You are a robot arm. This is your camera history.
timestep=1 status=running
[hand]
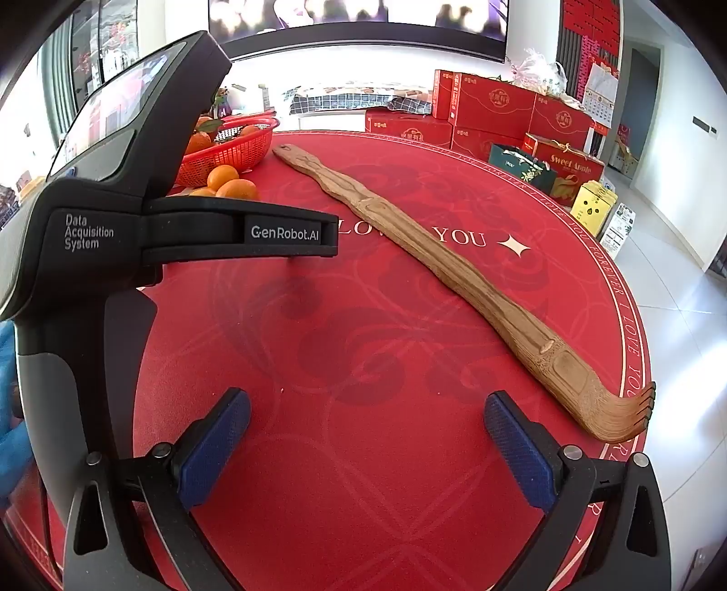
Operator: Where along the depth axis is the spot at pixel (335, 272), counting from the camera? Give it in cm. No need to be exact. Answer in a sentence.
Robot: Measured from the camera, the spot at pixel (335, 272) is 17 centimeters away.
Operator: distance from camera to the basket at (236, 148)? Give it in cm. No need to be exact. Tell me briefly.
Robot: The depth at the basket at (236, 148) is 24 centimeters.
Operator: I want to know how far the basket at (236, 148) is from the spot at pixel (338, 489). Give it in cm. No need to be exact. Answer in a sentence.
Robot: In the real scene, the basket at (236, 148) and the spot at pixel (338, 489) are separated by 32 centimeters, point to point.
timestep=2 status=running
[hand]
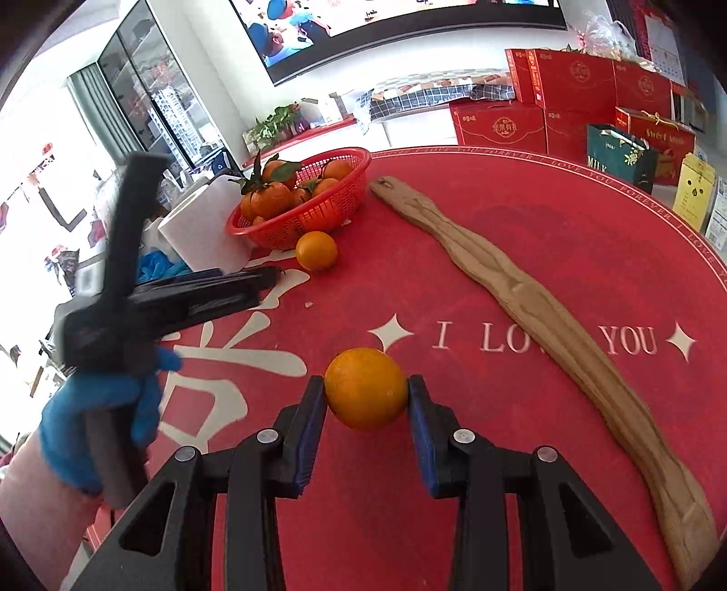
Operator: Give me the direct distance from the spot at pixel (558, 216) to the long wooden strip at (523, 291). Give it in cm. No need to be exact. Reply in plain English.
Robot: Straight-line distance, the spot at pixel (558, 216) to the long wooden strip at (523, 291): 10 centimeters.
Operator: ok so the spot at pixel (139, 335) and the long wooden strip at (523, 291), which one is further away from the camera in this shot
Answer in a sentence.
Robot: Of the spot at pixel (139, 335) and the long wooden strip at (523, 291), the one farther from the camera is the long wooden strip at (523, 291).
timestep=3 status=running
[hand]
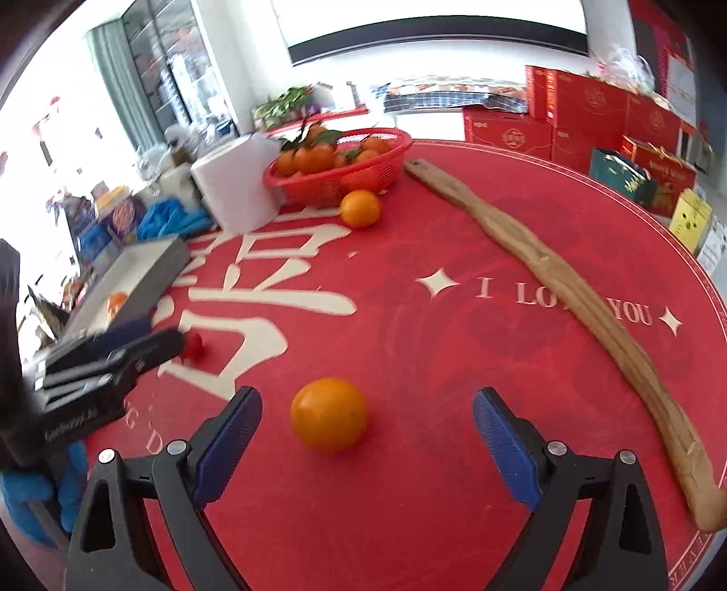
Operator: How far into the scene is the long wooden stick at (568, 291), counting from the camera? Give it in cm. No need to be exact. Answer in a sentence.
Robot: The long wooden stick at (568, 291) has a depth from the camera of 15 centimeters.
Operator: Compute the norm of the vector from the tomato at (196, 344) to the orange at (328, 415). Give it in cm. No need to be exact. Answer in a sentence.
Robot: The actual distance between the tomato at (196, 344) and the orange at (328, 415) is close to 14 centimeters.
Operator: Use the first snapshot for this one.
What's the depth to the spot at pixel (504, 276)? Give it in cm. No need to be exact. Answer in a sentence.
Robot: From where the picture was taken, the spot at pixel (504, 276) is about 17 centimeters away.
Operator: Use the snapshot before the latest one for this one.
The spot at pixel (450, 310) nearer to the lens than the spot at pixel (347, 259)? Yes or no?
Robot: Yes.
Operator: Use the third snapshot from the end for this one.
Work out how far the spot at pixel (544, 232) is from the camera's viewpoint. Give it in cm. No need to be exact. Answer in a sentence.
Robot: The distance from the camera to the spot at pixel (544, 232) is 21 centimeters.
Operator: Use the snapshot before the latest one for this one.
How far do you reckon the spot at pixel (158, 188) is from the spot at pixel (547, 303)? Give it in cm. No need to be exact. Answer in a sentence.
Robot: The distance from the spot at pixel (158, 188) to the spot at pixel (547, 303) is 22 centimeters.
